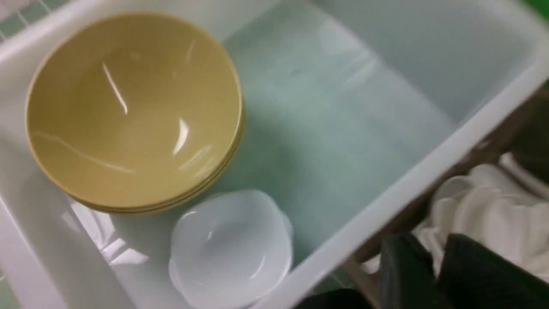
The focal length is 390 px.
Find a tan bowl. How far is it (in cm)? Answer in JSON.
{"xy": [134, 101], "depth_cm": 45.7}
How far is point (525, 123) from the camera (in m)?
0.406
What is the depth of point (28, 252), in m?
0.334
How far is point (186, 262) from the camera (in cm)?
41.7
